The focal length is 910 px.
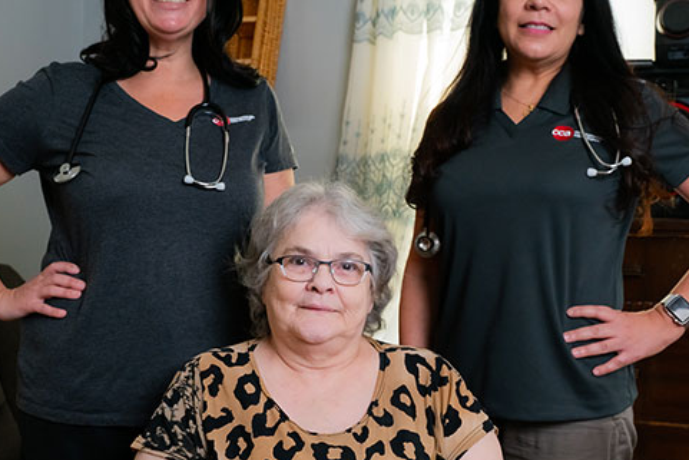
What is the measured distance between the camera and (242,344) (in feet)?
4.71

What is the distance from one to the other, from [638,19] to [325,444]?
7.18ft

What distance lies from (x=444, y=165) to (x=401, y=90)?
158cm

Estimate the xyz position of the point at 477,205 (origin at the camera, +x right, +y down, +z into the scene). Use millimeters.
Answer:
(218, -40, 1499)

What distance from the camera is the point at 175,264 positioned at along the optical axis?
1448mm

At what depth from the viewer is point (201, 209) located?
1473 mm

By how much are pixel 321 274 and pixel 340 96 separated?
201 cm

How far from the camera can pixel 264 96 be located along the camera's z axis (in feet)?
5.36

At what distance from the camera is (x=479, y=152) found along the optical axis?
154 centimetres

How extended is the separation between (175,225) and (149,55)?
32 cm

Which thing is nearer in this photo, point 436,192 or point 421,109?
point 436,192

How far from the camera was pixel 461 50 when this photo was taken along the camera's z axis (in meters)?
3.03

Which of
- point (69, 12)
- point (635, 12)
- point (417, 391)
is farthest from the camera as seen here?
point (69, 12)

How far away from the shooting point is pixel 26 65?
3322mm

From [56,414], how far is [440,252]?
703mm

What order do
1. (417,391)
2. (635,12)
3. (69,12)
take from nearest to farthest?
(417,391) < (635,12) < (69,12)

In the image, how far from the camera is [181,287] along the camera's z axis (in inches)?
57.1

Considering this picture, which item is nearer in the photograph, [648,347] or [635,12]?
[648,347]

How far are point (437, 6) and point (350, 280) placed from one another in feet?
6.23

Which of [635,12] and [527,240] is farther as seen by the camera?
[635,12]

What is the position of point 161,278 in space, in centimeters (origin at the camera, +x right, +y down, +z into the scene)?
(-29, 8, 144)

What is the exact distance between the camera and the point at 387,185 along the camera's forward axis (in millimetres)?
3114

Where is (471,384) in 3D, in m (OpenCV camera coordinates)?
(0.21, 0.26, 1.51)
